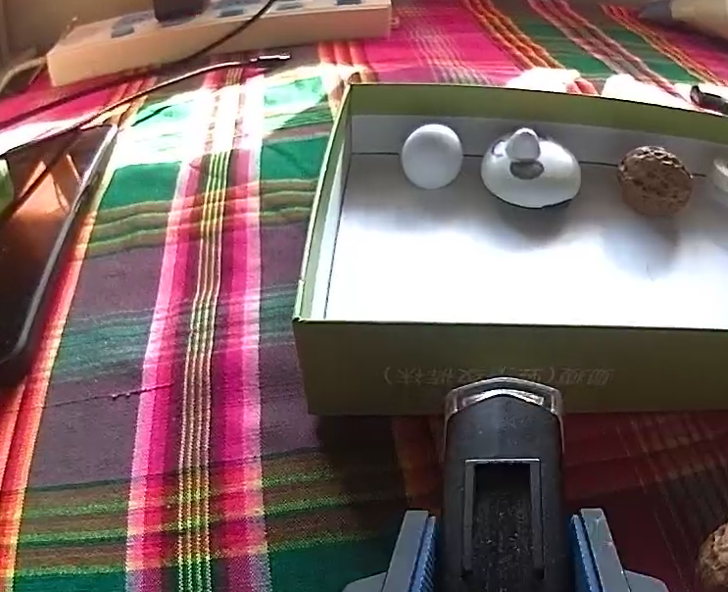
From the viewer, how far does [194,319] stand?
7.79 inches

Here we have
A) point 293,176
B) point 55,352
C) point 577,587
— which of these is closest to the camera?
point 577,587

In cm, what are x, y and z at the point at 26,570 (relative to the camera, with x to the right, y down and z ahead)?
(-9.6, 6.8, 13.4)

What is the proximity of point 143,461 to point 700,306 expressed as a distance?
19.0 cm

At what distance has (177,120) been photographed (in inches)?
12.38

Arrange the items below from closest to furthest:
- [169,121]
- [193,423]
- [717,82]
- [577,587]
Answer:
[577,587] → [193,423] → [169,121] → [717,82]

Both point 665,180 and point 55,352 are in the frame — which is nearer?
point 55,352

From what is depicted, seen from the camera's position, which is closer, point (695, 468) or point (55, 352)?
point (695, 468)

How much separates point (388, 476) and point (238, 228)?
0.12m

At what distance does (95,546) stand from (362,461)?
3.03 inches

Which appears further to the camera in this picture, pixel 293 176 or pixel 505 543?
pixel 293 176

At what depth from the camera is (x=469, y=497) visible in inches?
4.25

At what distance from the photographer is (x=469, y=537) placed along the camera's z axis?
0.338ft

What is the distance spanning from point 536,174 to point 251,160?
5.04 inches

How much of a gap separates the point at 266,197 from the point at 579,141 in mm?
136

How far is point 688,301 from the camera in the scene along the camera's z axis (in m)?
0.19

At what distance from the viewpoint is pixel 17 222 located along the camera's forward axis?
249 mm

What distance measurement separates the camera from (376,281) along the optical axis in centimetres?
20.3

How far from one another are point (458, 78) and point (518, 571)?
29.7 centimetres

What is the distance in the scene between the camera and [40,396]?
0.18 m

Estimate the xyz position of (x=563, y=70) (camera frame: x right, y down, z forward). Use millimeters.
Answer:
(124, -153, 366)

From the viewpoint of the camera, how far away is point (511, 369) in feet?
0.48

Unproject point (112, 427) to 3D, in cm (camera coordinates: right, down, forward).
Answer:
(-7.7, 3.6, 16.8)
